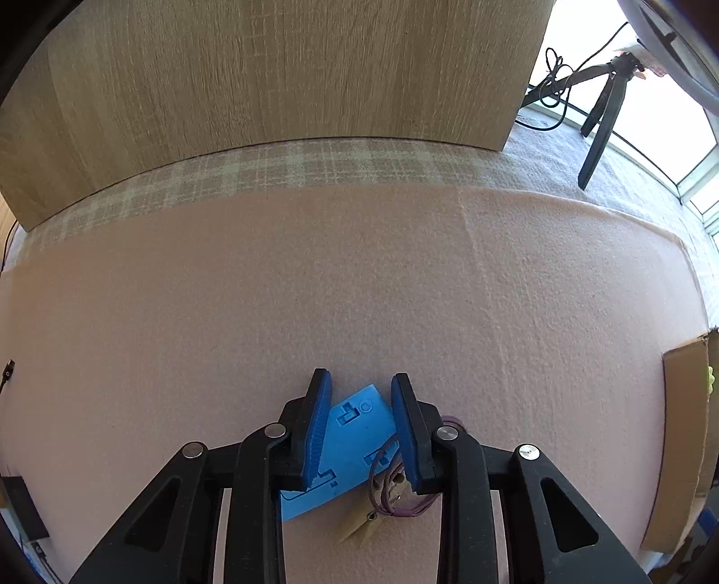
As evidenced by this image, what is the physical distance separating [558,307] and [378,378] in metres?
0.132

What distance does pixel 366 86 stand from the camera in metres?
0.147

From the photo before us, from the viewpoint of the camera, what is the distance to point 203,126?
146 mm

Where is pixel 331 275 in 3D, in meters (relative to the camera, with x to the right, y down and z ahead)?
(-0.016, -0.017, 0.145)

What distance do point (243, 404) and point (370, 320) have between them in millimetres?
76

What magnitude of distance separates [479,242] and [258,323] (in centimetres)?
13.9

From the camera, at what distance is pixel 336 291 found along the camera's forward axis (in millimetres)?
142

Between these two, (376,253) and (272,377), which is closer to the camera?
(272,377)

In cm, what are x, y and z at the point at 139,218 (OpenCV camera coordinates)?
(-16.3, -6.5, 14.7)

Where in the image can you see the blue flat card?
(354, 444)

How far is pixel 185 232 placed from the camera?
0.479 ft

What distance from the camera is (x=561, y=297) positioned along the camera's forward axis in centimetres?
15.7

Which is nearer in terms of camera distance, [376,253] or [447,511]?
[447,511]

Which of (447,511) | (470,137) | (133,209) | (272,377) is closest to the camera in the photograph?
(447,511)

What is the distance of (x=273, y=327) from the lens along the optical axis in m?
0.133

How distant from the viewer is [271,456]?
0.068m

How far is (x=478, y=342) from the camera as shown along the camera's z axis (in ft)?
0.462

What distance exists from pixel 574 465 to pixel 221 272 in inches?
10.02
